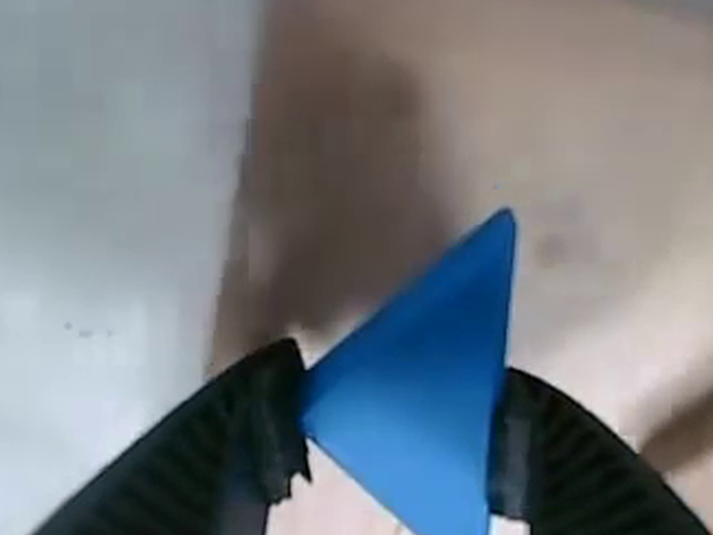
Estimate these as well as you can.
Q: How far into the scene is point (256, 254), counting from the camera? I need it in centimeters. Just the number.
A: 12.4
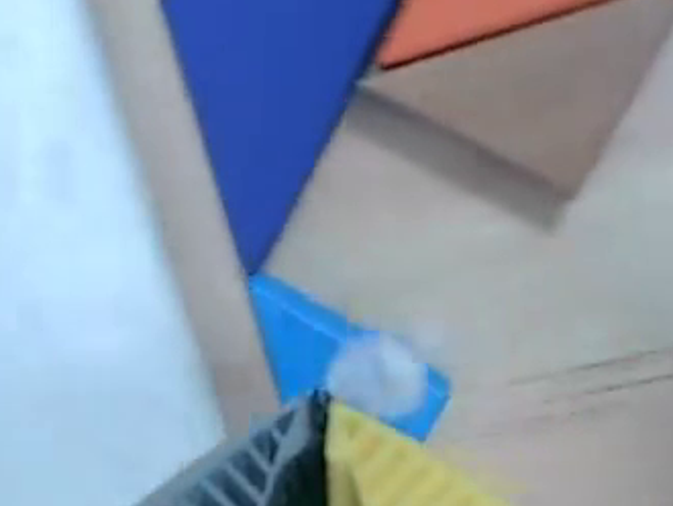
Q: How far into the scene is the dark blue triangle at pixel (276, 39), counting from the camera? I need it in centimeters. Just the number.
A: 13.0
